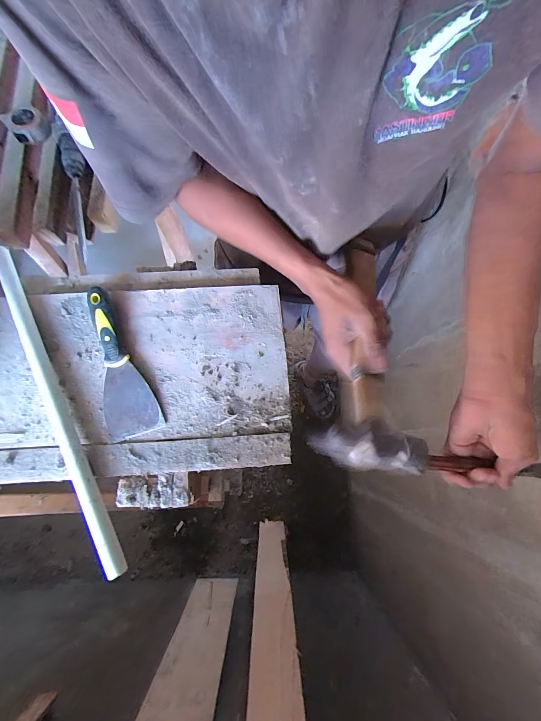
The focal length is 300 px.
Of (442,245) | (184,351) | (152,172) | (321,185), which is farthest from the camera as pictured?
(442,245)

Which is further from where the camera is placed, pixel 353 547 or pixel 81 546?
pixel 81 546

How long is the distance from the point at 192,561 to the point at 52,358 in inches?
43.94

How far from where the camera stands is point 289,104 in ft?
0.652

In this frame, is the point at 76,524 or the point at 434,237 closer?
the point at 434,237

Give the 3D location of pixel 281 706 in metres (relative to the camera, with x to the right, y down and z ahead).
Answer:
(0.019, 0.592, 0.512)

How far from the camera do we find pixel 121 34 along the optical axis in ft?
0.602

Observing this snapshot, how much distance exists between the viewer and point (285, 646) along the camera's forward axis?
0.627 m

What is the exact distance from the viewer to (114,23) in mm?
178

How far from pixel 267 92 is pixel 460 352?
55.2cm

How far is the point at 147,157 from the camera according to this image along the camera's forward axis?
0.307 meters

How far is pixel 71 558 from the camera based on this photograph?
1.221m

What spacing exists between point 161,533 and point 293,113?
137.8cm

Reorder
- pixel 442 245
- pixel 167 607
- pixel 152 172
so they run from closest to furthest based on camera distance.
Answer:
pixel 152 172 < pixel 442 245 < pixel 167 607

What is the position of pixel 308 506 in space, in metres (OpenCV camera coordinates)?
(0.163, 0.621, 1.277)

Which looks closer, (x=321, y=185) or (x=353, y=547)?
(x=321, y=185)

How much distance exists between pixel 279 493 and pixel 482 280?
47.60 inches

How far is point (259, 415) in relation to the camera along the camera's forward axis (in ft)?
1.261

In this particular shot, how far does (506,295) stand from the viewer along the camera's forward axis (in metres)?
0.294

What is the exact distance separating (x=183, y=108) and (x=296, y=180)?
0.338 ft

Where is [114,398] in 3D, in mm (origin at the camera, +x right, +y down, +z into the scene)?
(-198, 48, 381)

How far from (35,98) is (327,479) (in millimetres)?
1549

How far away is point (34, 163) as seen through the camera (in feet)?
2.200
